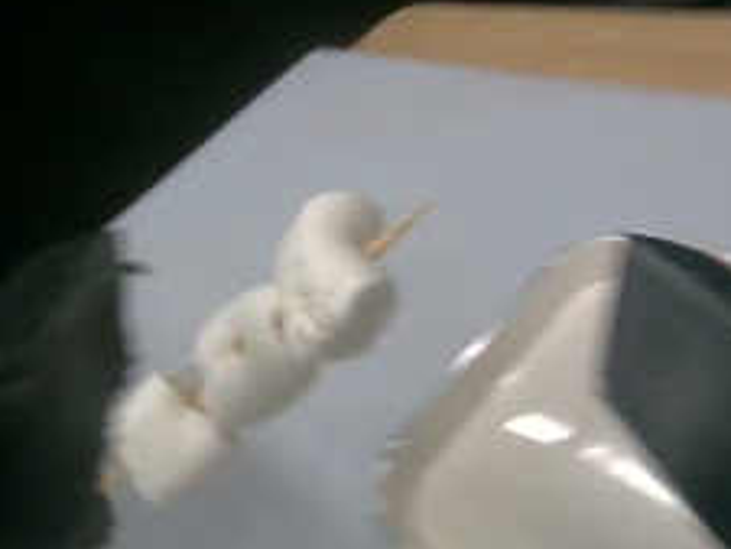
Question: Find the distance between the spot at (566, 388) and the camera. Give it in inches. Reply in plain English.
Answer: Along the camera's viewing axis, the spot at (566, 388) is 10.6 in out.

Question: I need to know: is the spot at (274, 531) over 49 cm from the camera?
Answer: no

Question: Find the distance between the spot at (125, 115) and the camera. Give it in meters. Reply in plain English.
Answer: The range from the camera to the spot at (125, 115) is 1.060 m.

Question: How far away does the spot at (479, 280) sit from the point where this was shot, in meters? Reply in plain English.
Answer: From the lens, the spot at (479, 280) is about 0.327 m away.

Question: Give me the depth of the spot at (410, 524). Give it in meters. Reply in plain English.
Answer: From the viewpoint of this photo, the spot at (410, 524) is 0.253 m away.

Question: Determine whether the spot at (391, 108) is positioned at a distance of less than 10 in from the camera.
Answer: no

